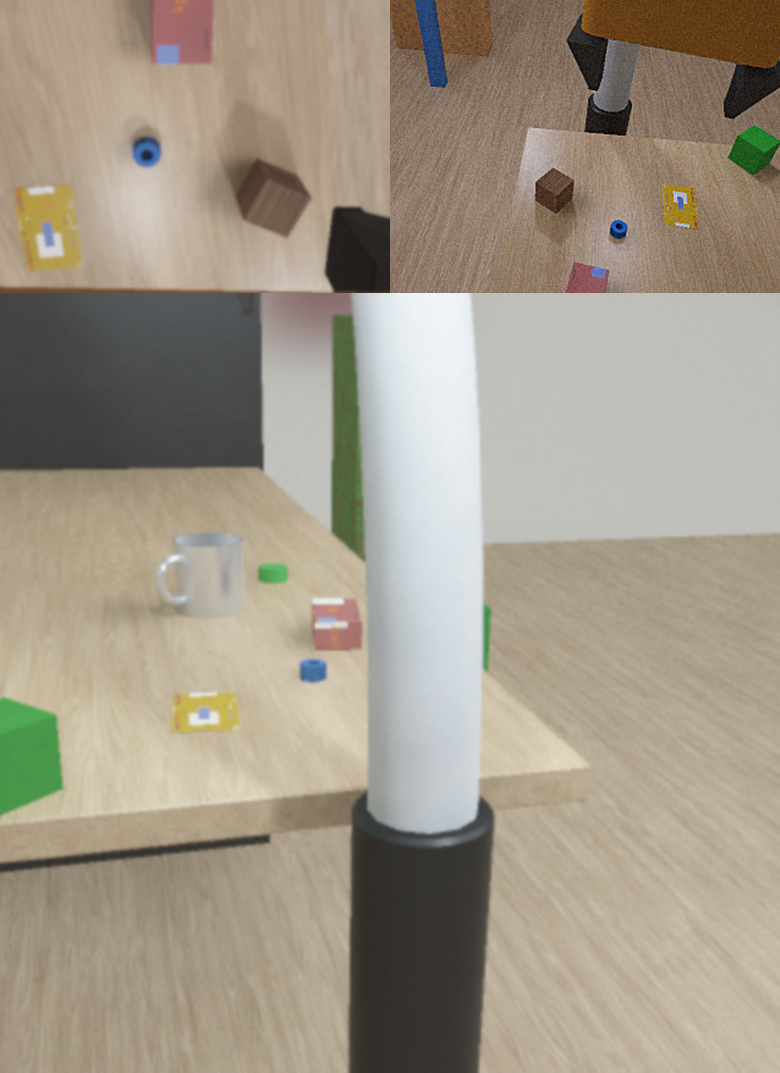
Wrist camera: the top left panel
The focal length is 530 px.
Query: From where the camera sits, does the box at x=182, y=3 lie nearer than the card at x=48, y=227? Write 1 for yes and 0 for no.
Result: 1
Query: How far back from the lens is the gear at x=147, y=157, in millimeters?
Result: Depth: 457 millimeters.
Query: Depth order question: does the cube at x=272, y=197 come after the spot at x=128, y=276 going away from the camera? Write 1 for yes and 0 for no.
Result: 0
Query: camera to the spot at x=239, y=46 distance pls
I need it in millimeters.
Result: The depth is 435 millimeters.
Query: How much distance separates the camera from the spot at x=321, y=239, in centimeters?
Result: Approximately 51.4 centimeters.
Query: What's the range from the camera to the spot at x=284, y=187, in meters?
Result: I'd say 0.442 meters.
